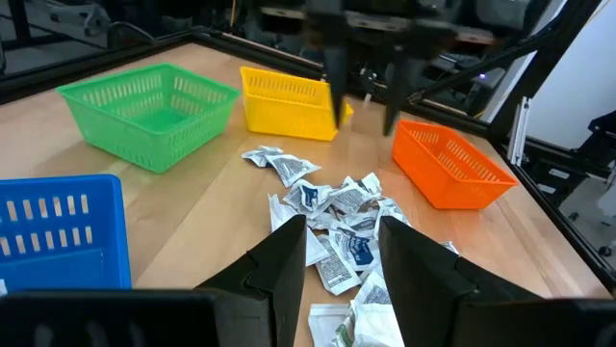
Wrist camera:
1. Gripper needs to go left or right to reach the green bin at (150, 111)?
From the hand's current position, the green bin at (150, 111) is to the left.
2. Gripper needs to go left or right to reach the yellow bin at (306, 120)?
From the hand's current position, the yellow bin at (306, 120) is to the left.
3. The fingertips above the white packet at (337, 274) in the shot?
Yep.
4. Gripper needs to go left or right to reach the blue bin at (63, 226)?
From the hand's current position, the blue bin at (63, 226) is to the left.
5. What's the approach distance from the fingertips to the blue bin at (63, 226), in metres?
Along the tool axis, the blue bin at (63, 226) sits beyond the tool tip by 0.081 m.
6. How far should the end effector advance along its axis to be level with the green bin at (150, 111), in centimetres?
The along-axis distance from the fingertips to the green bin at (150, 111) works out to 30.5 cm.
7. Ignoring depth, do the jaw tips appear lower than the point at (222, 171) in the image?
Yep.
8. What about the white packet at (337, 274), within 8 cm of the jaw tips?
nope
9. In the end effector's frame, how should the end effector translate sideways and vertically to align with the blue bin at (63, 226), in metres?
The in-plane displacement from the gripper axis to the blue bin at (63, 226) amounts to 0.172 m to the left and 0.043 m down.
